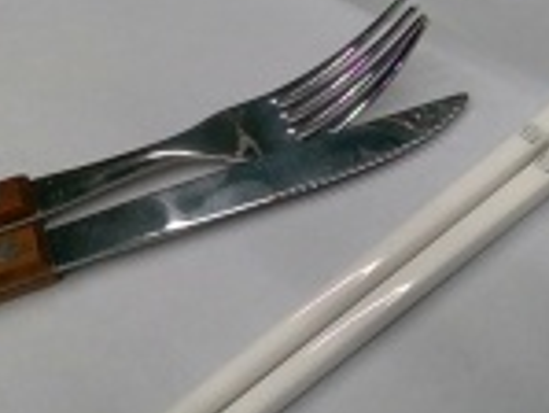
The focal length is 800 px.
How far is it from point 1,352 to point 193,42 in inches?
4.22

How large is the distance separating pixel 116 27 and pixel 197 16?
25mm

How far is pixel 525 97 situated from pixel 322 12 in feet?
0.216

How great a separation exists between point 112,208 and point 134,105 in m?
0.044

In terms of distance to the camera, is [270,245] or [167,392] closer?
[167,392]

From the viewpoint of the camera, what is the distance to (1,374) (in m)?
0.167

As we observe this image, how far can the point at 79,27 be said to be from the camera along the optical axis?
0.808 ft

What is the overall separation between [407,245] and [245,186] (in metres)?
0.040

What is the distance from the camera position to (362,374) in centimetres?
15.7

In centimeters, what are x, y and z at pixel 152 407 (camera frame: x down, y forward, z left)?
(4.0, 15.7, 2.4)

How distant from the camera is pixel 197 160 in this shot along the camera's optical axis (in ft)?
0.648

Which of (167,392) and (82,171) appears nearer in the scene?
(167,392)

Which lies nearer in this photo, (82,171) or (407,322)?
(407,322)

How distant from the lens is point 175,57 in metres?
0.230

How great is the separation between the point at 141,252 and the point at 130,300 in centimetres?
1.3

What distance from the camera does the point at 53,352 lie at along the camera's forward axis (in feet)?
0.555

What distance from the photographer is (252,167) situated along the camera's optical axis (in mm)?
191

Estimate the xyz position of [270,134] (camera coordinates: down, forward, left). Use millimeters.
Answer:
(-18, 198, 1)

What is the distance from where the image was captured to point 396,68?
0.208 metres

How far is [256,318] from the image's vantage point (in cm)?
16.8

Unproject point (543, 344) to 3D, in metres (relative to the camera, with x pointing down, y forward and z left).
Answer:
(0.027, 0.156, -0.051)
